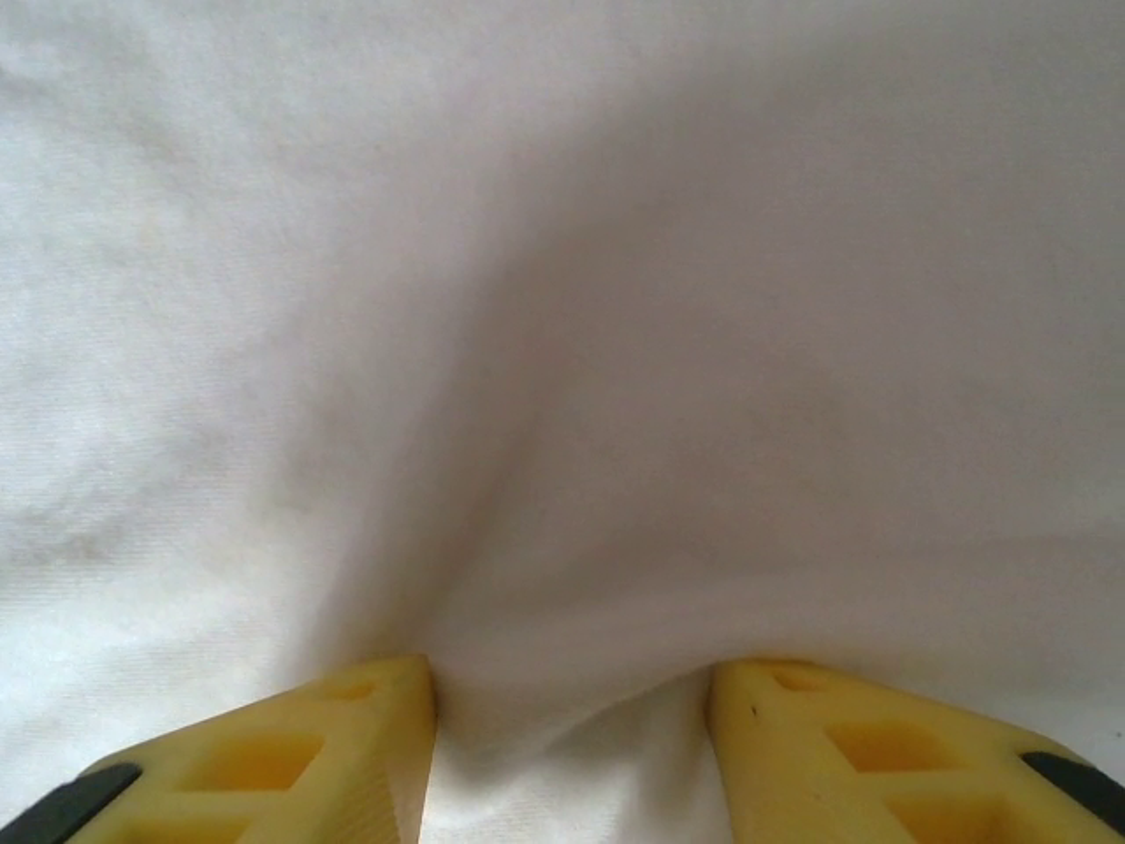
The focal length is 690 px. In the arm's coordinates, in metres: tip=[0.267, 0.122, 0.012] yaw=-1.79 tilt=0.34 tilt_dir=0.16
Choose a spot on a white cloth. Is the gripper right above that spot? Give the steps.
White cloth: pixel (563, 352)
Going straight down, the gripper lands at: (576, 683)
Offset right in the image ≈ -0.001 m
Offset up in the image ≈ 0.045 m
Image right, in the arm's axes = (cos(yaw), sin(yaw)) = (cos(-1.79), sin(-1.79)) = (-0.217, -0.976)
Image up, in the arm's axes = (-sin(yaw), cos(yaw)) = (0.976, -0.217)
Move = offset right × image right + offset up × image up = -0.001 × (-0.217, -0.976) + 0.045 × (0.976, -0.217) = (0.044, -0.009) m
New position = tip + move = (0.267, 0.122) + (0.044, -0.009) = (0.311, 0.113) m
Distance to move = √(0.044² + (-0.009)²) = 0.045 m
Lined up (within 0.02 m)? 0.045 ≥ 0.02, so no
